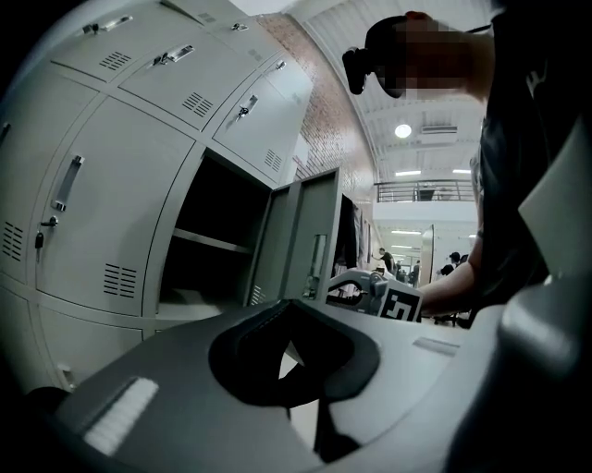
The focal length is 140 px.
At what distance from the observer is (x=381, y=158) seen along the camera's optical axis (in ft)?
12.833

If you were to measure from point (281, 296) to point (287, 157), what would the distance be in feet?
1.632

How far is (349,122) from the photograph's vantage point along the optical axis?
2.552 m

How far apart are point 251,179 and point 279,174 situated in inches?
4.71

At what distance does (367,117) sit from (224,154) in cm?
462.8

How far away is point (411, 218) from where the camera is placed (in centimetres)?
317.9

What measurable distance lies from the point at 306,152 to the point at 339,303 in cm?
158.6

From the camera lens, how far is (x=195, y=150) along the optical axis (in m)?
0.258

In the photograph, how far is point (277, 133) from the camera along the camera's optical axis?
18.15 inches

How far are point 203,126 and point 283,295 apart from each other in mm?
486

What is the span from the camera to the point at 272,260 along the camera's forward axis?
0.397 metres

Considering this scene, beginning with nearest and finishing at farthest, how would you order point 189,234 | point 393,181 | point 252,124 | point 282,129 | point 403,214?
point 189,234 < point 252,124 < point 282,129 < point 403,214 < point 393,181

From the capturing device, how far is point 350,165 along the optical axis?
250.3cm

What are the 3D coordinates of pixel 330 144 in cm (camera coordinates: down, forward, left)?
(-139.1, 186.7, -52.0)

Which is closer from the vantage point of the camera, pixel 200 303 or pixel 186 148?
pixel 186 148

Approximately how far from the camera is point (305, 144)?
1.411 metres

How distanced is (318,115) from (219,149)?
203.4 centimetres

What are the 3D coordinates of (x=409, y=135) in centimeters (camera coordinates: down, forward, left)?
(-301.2, 293.6, -336.6)

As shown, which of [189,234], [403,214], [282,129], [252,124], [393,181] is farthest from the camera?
[393,181]

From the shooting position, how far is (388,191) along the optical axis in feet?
12.780

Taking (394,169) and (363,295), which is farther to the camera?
(394,169)

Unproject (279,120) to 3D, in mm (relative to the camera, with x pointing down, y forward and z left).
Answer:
(-462, 461, 66)
